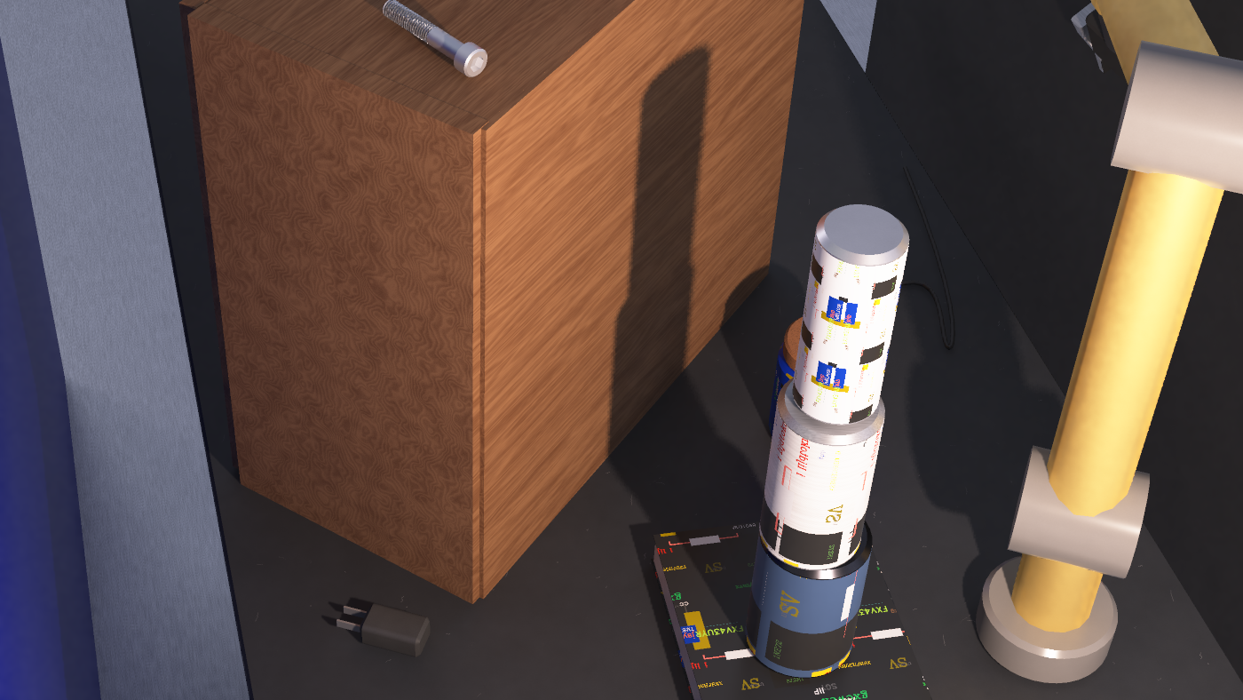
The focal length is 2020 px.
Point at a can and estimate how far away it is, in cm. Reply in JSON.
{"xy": [805, 612], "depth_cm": 131.4}
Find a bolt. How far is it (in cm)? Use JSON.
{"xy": [439, 39], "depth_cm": 119.6}
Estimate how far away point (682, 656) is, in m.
1.404
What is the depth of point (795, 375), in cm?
121.3
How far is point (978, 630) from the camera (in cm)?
142.8
